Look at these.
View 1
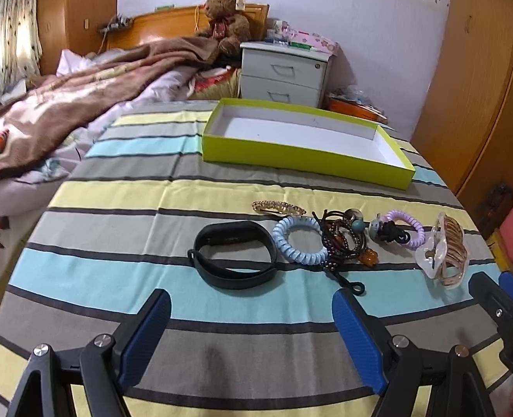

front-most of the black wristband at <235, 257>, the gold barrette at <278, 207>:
The black wristband
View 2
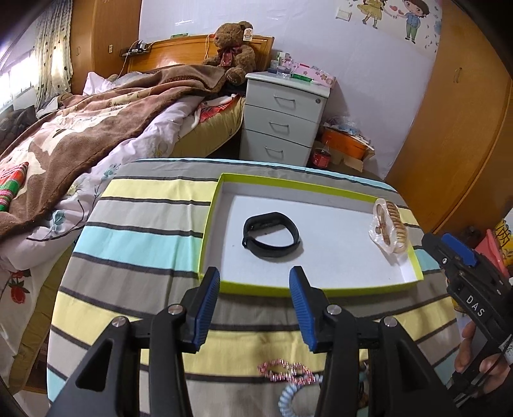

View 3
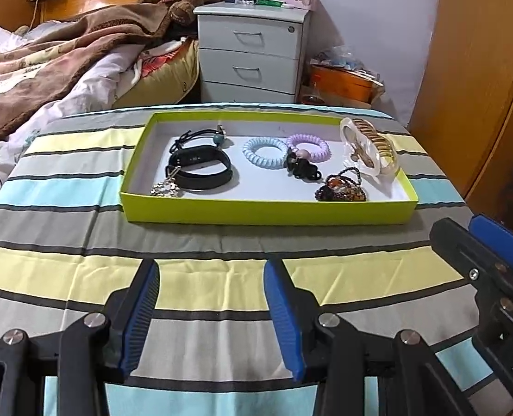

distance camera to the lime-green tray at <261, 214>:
236 mm
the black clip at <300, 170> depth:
289 mm
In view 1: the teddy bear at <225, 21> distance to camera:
975 mm
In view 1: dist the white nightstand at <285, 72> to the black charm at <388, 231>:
983 mm
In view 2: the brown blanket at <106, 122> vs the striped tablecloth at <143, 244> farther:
The brown blanket
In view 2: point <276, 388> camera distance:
125 mm
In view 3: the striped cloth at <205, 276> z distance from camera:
209 mm
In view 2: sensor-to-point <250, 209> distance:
259 mm
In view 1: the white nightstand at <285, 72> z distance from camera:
949 mm
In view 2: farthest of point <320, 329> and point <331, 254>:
Point <331, 254>
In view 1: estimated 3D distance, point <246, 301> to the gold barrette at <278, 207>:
98 mm
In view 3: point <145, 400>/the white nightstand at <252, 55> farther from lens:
The white nightstand at <252, 55>
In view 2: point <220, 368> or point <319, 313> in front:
Point <319, 313>
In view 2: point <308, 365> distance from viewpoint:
142 mm
